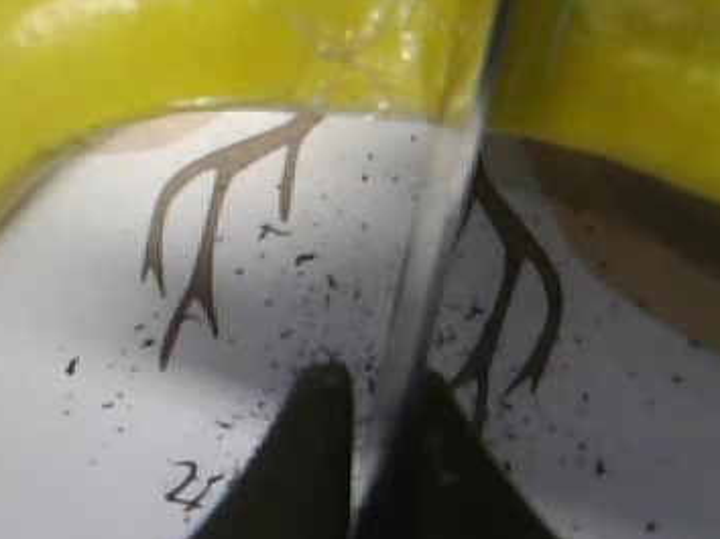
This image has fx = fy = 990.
[request] Straight-line distance, point column 584, row 340 to point column 625, row 96? [mm] Tell me briefly.
[reply] ~52 millimetres
[request] distance from camera to point column 554, row 442? [mm] Answer in a sentence.
[reply] Its depth is about 170 millimetres.
[request] What's the as-the-crow-flies distance from point column 714, row 76 to point column 633, row 108? [mm] Tell me briefly.
[reply] 10 millimetres
